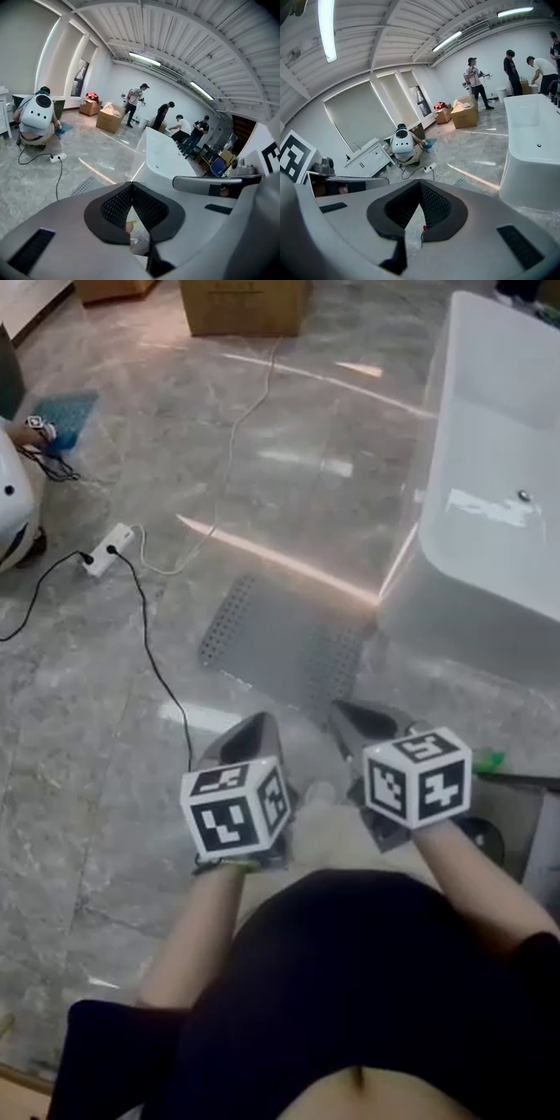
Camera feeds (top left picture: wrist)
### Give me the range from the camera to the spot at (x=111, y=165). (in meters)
Looks like 1.228 m.

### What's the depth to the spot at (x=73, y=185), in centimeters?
The spot at (x=73, y=185) sits about 67.8 cm away.

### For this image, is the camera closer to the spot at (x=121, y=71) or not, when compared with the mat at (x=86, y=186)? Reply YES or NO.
NO

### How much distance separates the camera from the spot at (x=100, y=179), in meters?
Depth: 0.924 m.

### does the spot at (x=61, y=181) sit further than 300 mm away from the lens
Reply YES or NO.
YES

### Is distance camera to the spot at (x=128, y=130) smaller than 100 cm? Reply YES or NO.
NO

